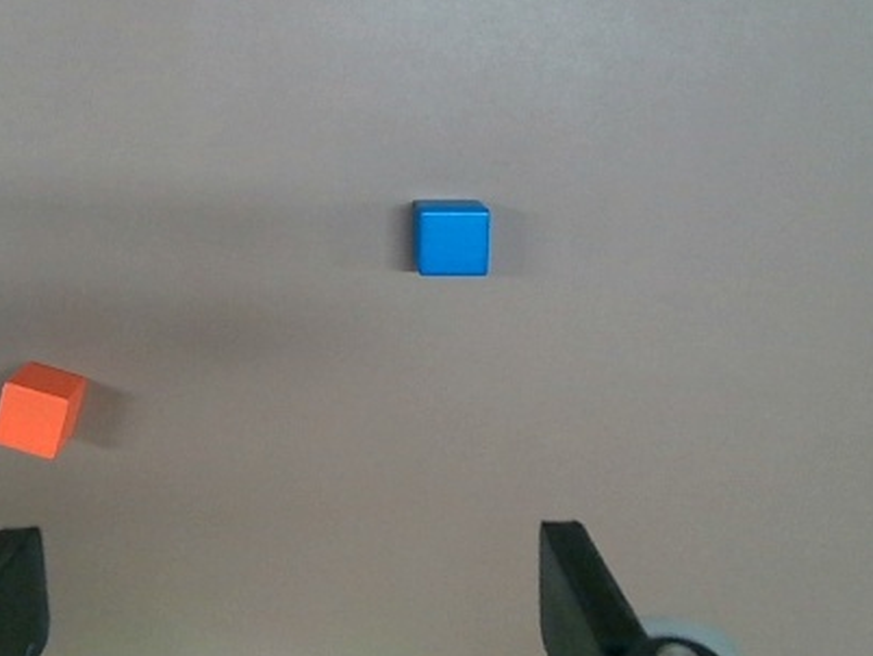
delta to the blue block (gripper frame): 8.9 cm to the right, then 1.2 cm up, then 43.8 cm forward
